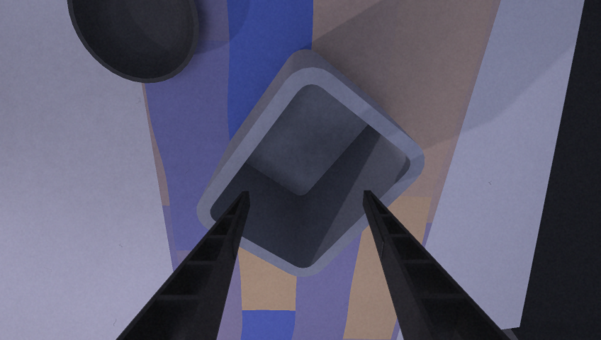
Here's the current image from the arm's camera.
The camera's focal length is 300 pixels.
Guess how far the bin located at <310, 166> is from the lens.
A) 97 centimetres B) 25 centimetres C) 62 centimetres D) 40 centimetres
B)
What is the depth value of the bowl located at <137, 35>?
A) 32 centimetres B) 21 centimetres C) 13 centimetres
B)
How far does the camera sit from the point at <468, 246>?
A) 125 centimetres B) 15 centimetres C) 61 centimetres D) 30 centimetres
D)
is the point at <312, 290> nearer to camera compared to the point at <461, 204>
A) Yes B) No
B)
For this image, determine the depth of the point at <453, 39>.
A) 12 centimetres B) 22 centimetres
B)
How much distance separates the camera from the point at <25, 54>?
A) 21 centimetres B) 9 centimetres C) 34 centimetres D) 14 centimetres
A)
